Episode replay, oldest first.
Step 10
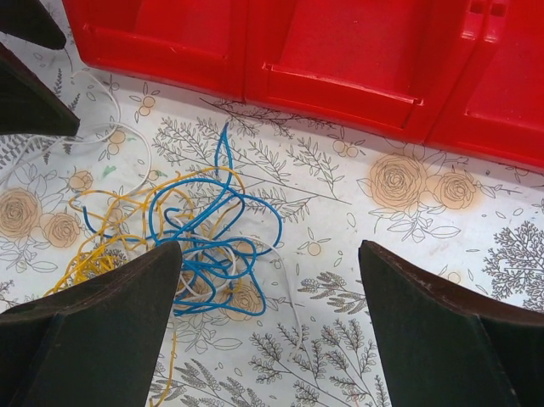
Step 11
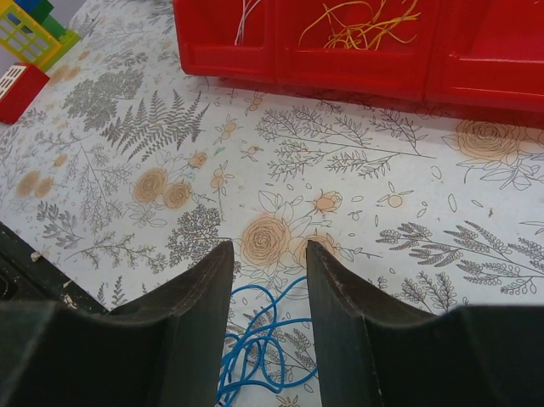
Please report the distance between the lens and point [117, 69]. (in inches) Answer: 18.3 in
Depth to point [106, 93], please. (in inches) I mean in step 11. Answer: 17.6 in
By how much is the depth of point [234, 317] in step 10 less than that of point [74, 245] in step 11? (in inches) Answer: 3.9 in
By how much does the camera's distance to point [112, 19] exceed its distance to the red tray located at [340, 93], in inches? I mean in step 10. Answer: 1.3 in
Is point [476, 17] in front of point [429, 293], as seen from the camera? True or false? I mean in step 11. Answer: false
